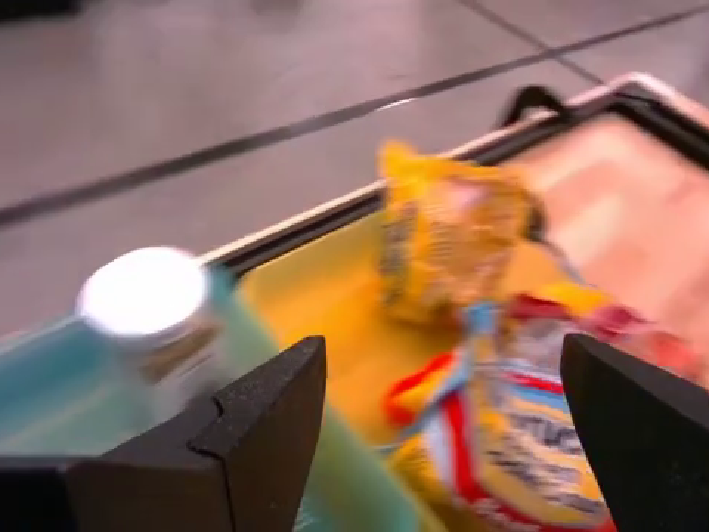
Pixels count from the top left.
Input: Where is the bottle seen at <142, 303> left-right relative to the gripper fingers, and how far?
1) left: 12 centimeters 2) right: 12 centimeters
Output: 1) left: 12 centimeters
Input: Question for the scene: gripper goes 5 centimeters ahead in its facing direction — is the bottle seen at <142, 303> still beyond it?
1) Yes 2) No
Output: 1) Yes
